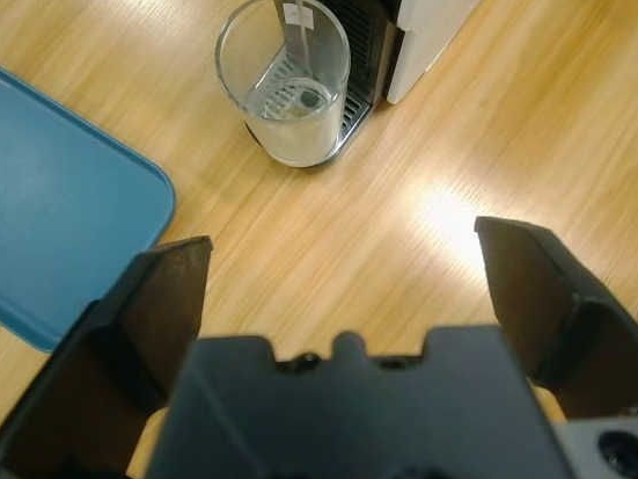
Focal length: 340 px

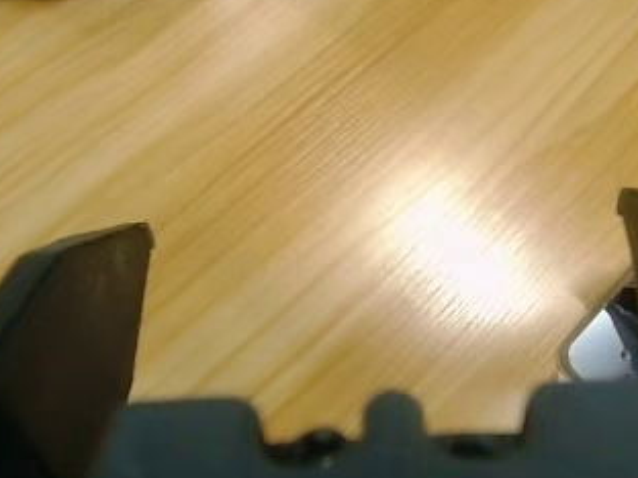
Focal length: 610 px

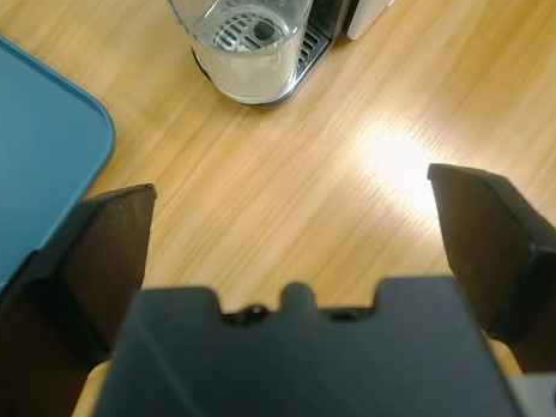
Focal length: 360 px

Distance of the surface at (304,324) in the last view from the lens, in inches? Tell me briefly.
Looks like 2.1 inches.
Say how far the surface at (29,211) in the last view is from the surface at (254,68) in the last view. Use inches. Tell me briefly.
Around 8.1 inches.
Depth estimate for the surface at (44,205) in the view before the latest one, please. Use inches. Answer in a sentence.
The camera is 11.2 inches from the surface at (44,205) in the view before the latest one.
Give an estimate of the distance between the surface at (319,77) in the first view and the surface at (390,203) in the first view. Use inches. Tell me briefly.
~4.3 inches
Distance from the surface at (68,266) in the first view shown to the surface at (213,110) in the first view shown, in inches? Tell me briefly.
Roughly 6.9 inches.
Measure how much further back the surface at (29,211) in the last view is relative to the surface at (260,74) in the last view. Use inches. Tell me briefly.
Estimated 2.6 inches.
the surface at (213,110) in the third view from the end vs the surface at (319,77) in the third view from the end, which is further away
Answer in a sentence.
The surface at (213,110) in the third view from the end is deeper.
